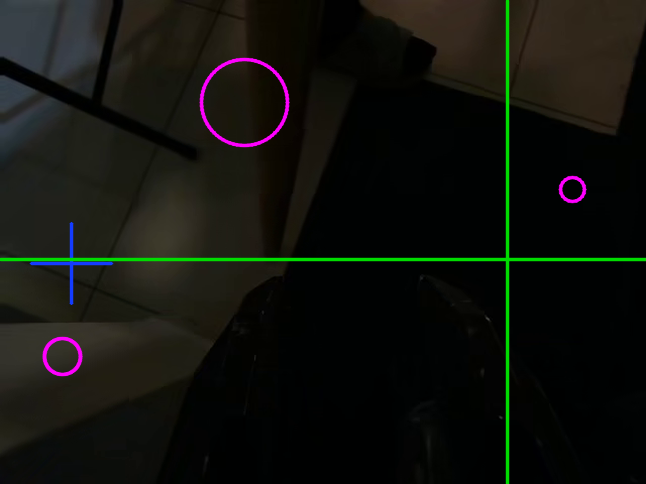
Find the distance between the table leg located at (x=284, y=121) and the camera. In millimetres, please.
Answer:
Around 313 mm.
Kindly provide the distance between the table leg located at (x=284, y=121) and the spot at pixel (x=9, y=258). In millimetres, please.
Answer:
About 780 mm, straight-line.
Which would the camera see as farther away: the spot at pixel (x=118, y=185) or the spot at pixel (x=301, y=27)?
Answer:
The spot at pixel (x=118, y=185) is more distant.
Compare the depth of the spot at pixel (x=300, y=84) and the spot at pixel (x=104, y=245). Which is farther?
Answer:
Probably the spot at pixel (x=104, y=245).
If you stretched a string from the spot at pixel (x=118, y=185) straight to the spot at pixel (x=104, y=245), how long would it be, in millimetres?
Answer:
Roughly 124 mm in a straight line.
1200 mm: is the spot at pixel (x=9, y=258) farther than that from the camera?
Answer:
Nope
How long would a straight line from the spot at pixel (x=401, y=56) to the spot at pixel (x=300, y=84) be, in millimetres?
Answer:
Around 542 mm, point to point.
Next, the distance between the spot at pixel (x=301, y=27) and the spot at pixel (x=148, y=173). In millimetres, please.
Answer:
It comes to 661 mm.
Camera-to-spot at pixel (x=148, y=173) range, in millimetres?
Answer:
It's about 801 mm away.
